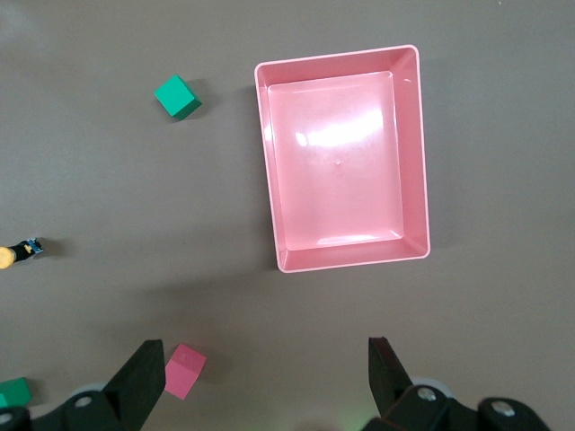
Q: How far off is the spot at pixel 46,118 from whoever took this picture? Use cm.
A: The camera is 62.1 centimetres from the spot at pixel 46,118.
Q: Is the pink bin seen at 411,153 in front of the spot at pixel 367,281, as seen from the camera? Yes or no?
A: Yes
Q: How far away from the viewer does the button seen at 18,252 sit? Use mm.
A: 599 millimetres or so.
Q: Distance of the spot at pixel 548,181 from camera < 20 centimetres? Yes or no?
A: No
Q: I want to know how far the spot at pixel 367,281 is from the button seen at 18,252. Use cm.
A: ~62.4 centimetres
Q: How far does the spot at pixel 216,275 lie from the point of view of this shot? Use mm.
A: Approximately 662 millimetres.
